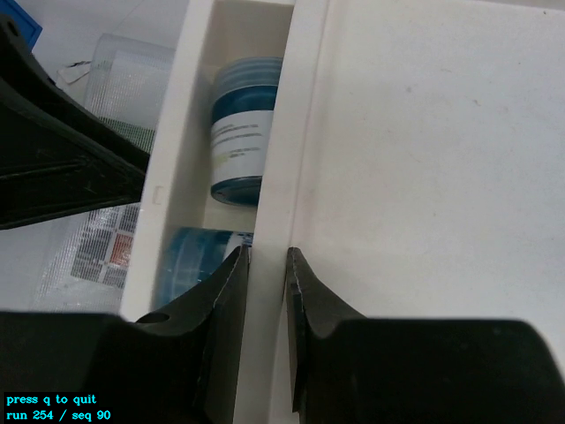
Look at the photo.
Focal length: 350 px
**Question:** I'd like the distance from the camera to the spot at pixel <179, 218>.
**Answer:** 6.8 in

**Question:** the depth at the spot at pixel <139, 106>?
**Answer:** 15.5 in

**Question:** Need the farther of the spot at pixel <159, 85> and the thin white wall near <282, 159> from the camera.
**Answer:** the spot at pixel <159, 85>

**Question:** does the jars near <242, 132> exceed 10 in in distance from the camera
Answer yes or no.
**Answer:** no

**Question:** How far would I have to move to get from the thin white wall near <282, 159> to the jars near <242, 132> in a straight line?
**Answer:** 1.2 in

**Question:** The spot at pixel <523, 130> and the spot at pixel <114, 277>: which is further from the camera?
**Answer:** the spot at pixel <114, 277>

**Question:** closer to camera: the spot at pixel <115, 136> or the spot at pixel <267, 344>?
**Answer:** the spot at pixel <267, 344>

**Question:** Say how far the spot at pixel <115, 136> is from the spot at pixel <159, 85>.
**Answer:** 8.5 in

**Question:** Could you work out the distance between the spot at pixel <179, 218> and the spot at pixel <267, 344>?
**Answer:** 3.0 in

